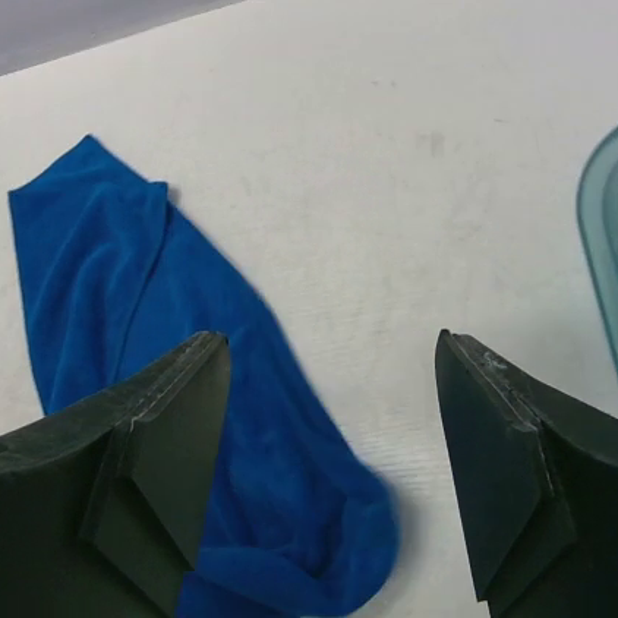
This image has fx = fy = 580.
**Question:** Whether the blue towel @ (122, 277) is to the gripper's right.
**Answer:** no

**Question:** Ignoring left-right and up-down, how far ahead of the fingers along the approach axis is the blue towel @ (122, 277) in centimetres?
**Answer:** 22.8 cm

